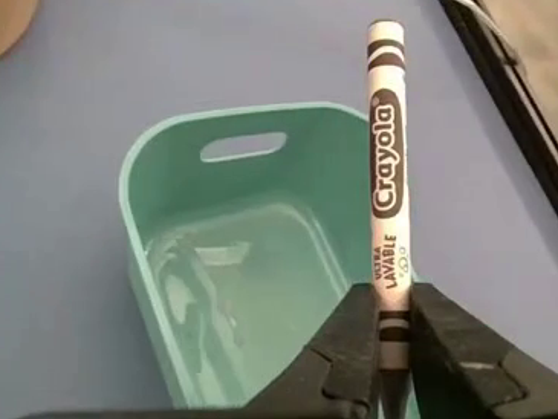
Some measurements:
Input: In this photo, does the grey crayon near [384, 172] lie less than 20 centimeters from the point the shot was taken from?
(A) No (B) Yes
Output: (B)
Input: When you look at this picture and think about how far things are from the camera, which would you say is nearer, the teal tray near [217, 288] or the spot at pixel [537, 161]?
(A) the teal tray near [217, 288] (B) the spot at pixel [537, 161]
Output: (A)
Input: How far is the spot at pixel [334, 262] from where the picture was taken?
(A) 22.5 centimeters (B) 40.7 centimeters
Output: (A)
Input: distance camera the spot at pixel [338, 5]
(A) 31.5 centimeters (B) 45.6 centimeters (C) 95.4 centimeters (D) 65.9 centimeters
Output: (A)
